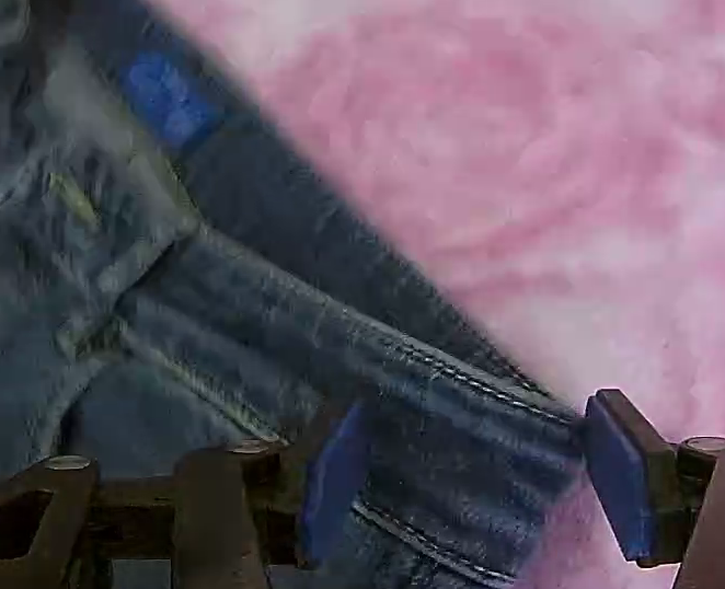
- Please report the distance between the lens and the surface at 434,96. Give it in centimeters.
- 25.4 centimeters
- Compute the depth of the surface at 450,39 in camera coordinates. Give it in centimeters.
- 26.4 centimeters
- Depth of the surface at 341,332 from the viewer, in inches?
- 7.5 inches
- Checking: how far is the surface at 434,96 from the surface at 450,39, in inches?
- 1.0 inches
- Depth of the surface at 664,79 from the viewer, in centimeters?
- 23.3 centimeters
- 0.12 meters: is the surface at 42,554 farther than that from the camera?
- no
